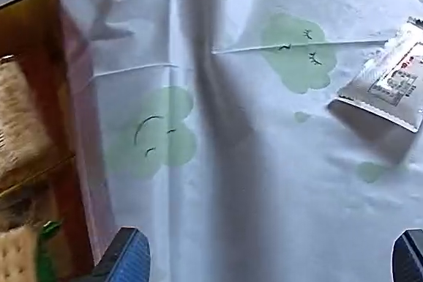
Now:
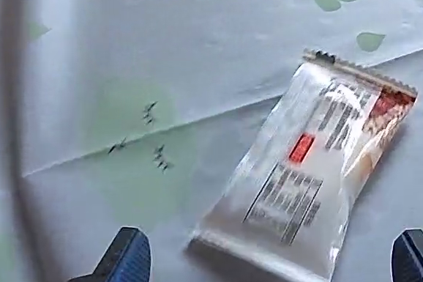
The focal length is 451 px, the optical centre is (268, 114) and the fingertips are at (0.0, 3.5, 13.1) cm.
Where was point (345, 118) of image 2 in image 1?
out of view
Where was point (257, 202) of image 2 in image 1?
[377, 82]
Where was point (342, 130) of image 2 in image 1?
out of view
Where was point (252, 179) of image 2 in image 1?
[374, 71]
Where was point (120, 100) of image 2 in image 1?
[286, 25]
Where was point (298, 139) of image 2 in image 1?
[403, 57]
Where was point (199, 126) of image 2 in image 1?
[339, 46]
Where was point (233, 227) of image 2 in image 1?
[360, 94]
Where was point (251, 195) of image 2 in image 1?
[373, 79]
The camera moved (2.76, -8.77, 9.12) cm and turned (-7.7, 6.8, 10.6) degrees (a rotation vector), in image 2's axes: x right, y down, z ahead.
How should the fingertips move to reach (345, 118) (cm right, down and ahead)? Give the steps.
Match in image 1: out of view, so can't triangulate
Estimated depth ≈ 16.5 cm
Right of the camera = (x - centre x) × depth / focal length = (345 - 268) × 16.5 / 451 = 2.8 cm
Down from the camera = (y - centre y) × depth / focal length = (118 - 114) × 16.5 / 451 = 0.1 cm
From the fingertips = (right, down, depth) - fingertips = (2.8, 0.1, 16.5) - (0.0, 3.5, 13.1) = (2.8, -3.4, 3.4) cm
Would closing now pinch that exact spot? no
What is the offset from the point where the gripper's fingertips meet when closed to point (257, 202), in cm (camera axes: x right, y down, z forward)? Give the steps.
Match in image 1: (377, 82)
Lens distortion: small
With the camera's turn undone = (377, 82) rotated by (7.7, -6.8, -10.6) degrees = (310, 7)
Disparity in y = 7 - 202 = -195 px
Pixels from centre = 7 - 114 = -107 px
Depth = (focal length × move down - pixels from centre × move ahead) / disparity = (451 × (-8.77) - (-107) × 9.12) / (-195) = (-3955.27 - (-975.84)) / (-195) = -2979.43 / (-195) = 15.3 cm
Right of the camera = (x - centre x) × depth / focal length = (257 - 268) × 15.3 / 451 = -0.4 cm
Down from the camera = (y - centre y) × depth / focal length = (202 - 114) × 15.3 / 451 = 3.0 cm
From the fingertips = (right, down, depth) - fingertips = (-0.4, 3.0, 15.3) - (0.0, 3.5, 13.1) = (-0.4, -0.5, 2.2) cm
Would closing now pinch that exact spot? no
